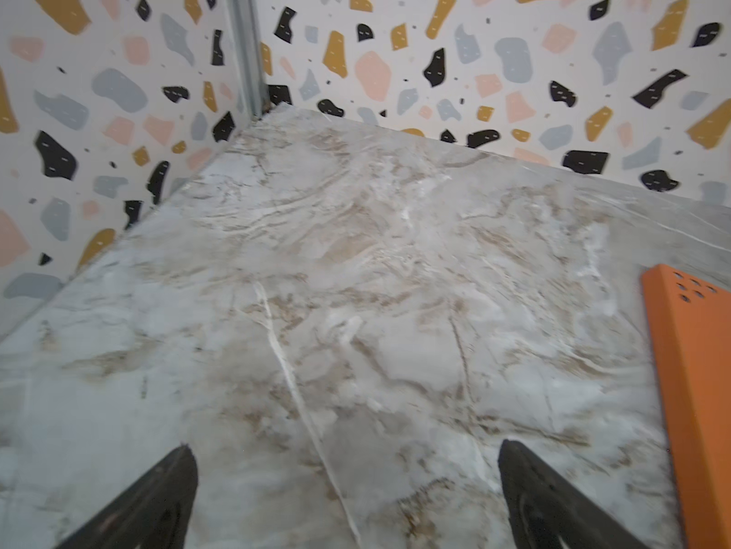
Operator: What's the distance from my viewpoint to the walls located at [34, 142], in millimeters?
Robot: The camera is separated from the walls located at [34, 142] by 267 mm.
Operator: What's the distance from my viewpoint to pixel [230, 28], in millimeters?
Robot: The camera is separated from pixel [230, 28] by 457 mm.
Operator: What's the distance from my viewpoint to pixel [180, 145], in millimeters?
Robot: The camera is separated from pixel [180, 145] by 421 mm.
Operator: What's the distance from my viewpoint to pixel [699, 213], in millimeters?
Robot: The camera is separated from pixel [699, 213] by 420 mm.
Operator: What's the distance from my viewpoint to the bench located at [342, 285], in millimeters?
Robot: The camera is separated from the bench located at [342, 285] by 286 mm.
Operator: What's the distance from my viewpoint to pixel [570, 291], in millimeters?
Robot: The camera is separated from pixel [570, 291] by 310 mm.
